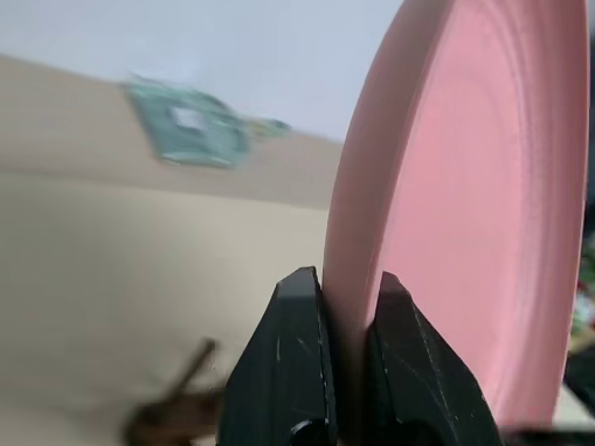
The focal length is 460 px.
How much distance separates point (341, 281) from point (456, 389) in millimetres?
23

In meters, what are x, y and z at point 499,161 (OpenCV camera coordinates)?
(0.080, -0.024, 0.185)

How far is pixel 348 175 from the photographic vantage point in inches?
3.02

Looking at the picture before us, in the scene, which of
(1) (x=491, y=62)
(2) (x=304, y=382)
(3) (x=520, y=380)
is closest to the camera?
(2) (x=304, y=382)

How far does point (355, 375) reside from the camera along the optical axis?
0.07 meters

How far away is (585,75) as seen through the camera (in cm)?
19.0

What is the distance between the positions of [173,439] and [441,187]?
219 millimetres

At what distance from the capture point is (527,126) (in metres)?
0.20

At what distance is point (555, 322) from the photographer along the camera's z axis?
0.22 metres

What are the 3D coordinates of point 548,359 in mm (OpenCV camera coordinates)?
(117, 64, 213)

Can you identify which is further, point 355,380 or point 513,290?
point 513,290

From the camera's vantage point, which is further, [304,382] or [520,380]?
[520,380]

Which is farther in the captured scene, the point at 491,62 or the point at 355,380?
the point at 491,62

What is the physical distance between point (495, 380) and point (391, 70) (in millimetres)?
176

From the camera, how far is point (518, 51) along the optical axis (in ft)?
0.56

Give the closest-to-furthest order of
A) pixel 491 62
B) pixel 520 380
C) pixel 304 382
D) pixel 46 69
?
1. pixel 304 382
2. pixel 491 62
3. pixel 520 380
4. pixel 46 69

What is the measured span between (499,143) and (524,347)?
0.10 metres

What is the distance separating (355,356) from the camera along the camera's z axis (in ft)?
0.23

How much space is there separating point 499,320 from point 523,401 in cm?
4.1

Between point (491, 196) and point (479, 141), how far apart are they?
0.03 meters

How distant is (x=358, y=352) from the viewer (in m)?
0.07

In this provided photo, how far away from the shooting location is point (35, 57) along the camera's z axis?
0.51 metres

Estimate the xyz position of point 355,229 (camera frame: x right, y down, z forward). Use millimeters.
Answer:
(9, 1, 72)
